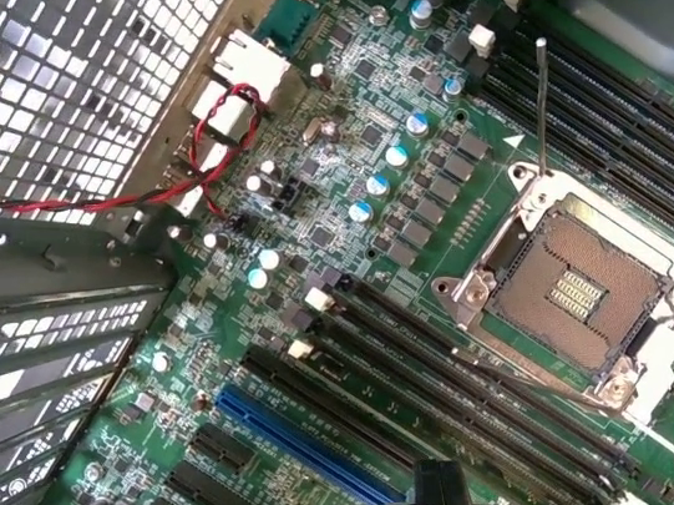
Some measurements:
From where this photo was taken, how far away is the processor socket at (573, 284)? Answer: The processor socket at (573, 284) sits about 20.3 centimetres away.
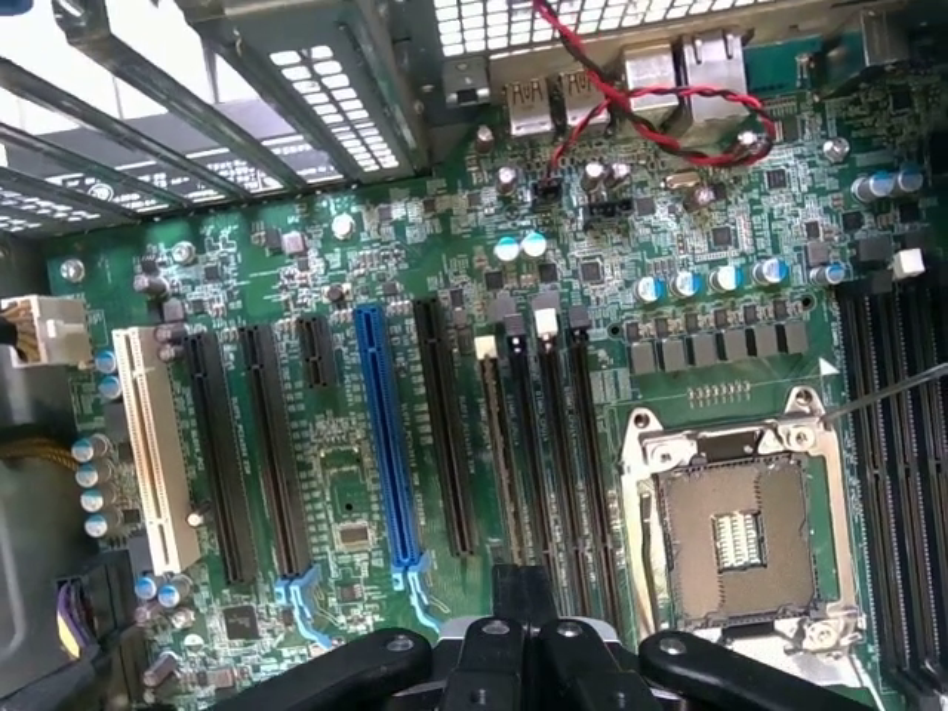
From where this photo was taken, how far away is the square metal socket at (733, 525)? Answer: The square metal socket at (733, 525) sits about 20.5 centimetres away.
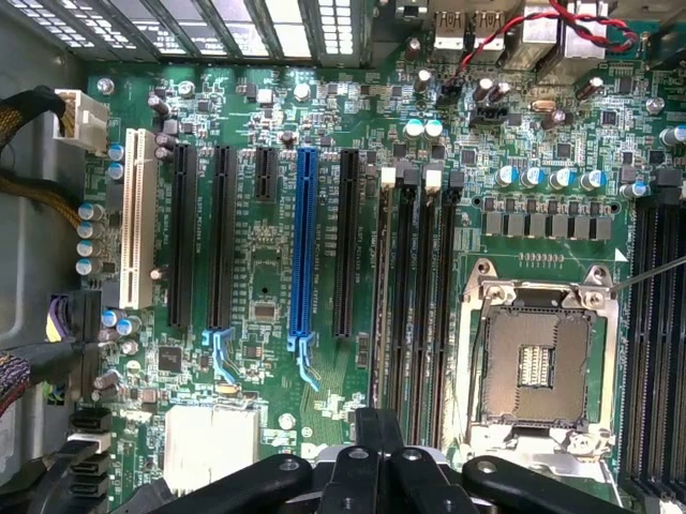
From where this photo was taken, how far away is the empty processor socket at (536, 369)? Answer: The empty processor socket at (536, 369) sits about 20.7 centimetres away.
